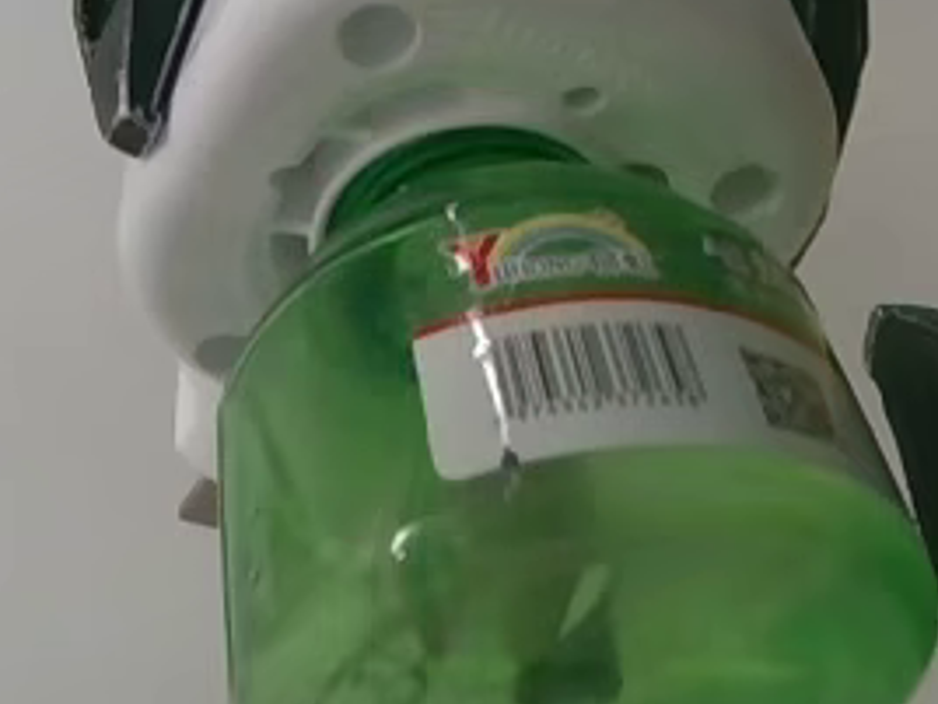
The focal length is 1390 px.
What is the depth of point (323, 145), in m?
0.107
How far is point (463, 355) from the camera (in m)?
0.086
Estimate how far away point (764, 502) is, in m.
0.083
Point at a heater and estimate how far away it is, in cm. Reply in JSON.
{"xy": [470, 29], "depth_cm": 10.1}
